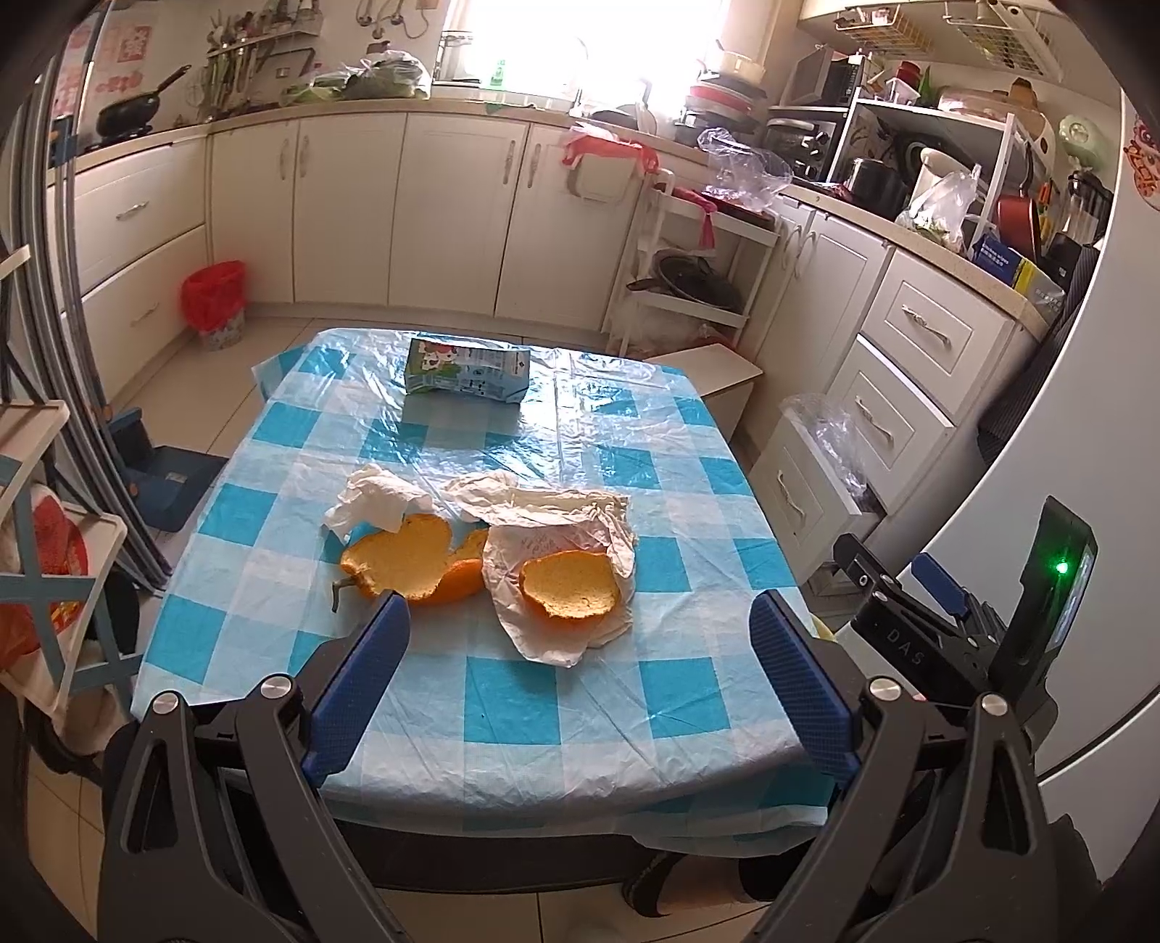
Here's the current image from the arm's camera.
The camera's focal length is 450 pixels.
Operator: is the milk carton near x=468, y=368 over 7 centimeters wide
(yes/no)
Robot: no
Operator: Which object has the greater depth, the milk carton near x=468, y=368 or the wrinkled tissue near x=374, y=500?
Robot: the milk carton
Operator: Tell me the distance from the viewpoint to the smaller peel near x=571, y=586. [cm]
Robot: 29.0 centimeters
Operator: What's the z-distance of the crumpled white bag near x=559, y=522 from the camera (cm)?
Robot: 31.5 centimeters
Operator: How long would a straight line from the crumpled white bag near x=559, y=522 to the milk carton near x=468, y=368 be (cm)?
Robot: 19.1 centimeters
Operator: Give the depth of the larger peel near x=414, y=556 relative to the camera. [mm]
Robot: 280 millimeters
